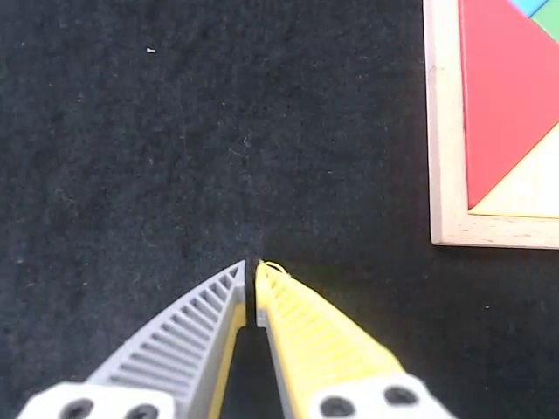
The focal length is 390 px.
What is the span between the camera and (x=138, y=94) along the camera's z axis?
14.6 centimetres

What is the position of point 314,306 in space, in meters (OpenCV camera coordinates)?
(0.009, 0.026, 0.106)

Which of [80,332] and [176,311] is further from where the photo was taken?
[80,332]

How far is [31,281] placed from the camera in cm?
13.7

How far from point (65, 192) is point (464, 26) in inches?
6.37

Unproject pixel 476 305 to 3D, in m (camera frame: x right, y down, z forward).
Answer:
(0.071, 0.035, 0.143)

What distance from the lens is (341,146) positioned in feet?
0.483

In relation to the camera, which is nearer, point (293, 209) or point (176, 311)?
point (176, 311)

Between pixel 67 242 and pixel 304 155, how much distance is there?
0.294 feet

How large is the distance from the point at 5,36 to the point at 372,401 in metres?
0.173

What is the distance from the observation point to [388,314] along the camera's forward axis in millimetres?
141

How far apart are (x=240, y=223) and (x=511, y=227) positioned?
10.0cm

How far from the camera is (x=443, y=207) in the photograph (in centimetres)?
14.5

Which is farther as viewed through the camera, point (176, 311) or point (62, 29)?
point (62, 29)

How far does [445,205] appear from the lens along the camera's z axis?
0.476 ft

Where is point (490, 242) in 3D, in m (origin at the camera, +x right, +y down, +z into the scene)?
(0.077, 0.012, 0.145)

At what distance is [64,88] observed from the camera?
0.477ft

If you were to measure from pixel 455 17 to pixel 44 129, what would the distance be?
0.527 ft

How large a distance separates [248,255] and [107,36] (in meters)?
0.097

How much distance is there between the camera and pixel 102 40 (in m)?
0.148

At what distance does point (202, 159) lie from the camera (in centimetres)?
14.4
